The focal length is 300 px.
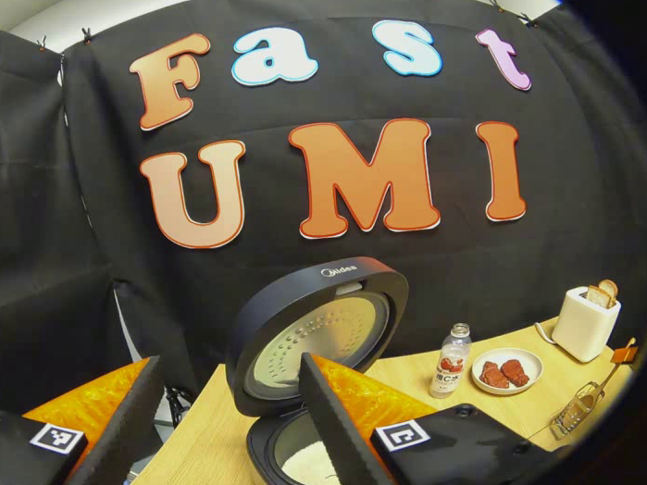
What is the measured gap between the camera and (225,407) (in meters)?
0.553

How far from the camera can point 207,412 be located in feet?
1.724

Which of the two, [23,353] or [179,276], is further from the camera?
[179,276]

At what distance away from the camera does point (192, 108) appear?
2.128 feet

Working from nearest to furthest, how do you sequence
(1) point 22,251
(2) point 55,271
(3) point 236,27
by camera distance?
1. (1) point 22,251
2. (2) point 55,271
3. (3) point 236,27

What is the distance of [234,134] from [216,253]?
36.2 centimetres

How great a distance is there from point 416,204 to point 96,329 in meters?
0.993

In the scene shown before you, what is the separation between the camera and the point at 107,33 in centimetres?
56.6

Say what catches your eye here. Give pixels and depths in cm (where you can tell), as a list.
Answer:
- spoon (595, 391)
- bottle (449, 358): 51.2 cm
- plate (530, 360)

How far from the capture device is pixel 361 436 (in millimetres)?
79

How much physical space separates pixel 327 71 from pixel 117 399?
2.621 feet

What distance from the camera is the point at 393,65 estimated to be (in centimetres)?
64.0

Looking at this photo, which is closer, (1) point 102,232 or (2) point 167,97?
(2) point 167,97

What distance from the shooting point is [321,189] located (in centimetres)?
68.9

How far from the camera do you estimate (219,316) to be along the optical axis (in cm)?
82.8

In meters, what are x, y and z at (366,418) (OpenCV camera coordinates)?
(0.022, 0.071, 0.090)

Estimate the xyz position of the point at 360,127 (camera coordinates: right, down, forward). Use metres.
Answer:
(0.106, -0.305, 0.662)

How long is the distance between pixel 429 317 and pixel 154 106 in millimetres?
1014
